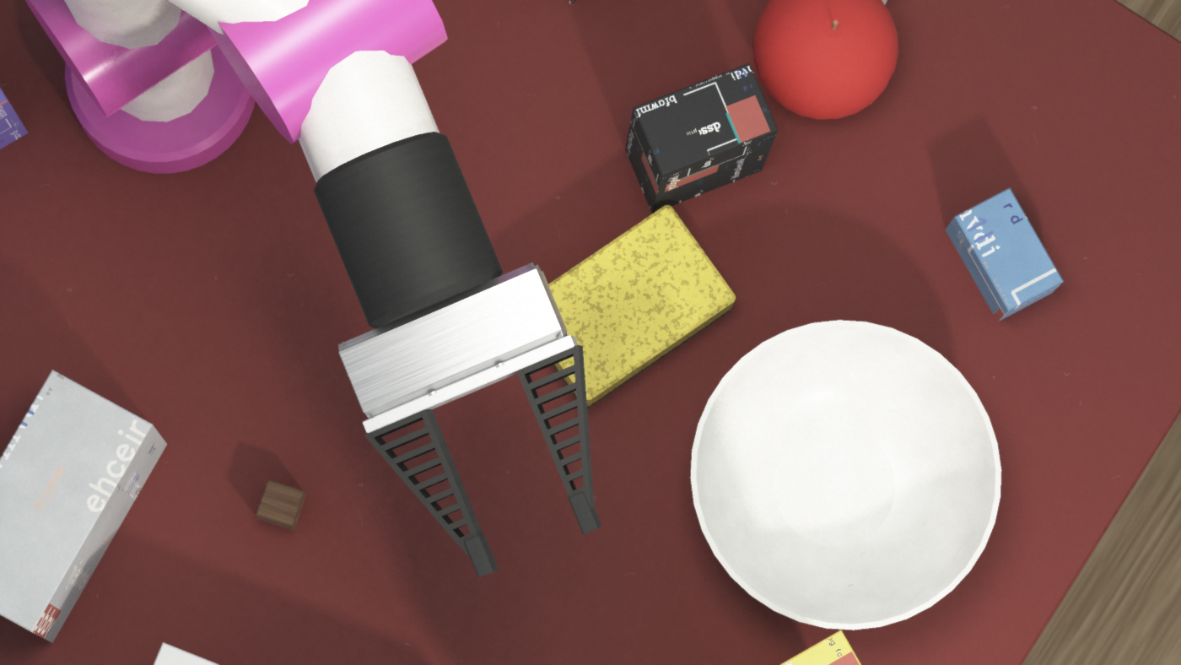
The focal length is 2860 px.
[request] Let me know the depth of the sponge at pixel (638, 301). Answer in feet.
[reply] Roughly 5.2 feet
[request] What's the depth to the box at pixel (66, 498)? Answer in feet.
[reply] Roughly 5.0 feet
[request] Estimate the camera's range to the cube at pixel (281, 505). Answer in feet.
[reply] Roughly 5.2 feet
